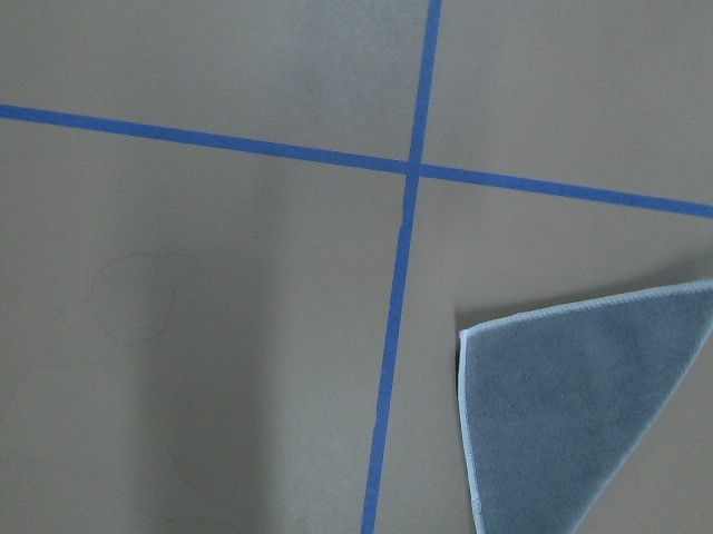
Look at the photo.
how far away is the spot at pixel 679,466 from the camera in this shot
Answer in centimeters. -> around 42.0 centimeters
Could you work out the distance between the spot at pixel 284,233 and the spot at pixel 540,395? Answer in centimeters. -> around 24.3 centimeters
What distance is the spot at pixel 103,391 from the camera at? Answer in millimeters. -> around 395 millimeters
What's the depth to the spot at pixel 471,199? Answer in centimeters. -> around 42.0 centimeters
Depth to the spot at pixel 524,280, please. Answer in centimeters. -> around 42.0 centimeters
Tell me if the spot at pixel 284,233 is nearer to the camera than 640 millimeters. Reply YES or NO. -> YES
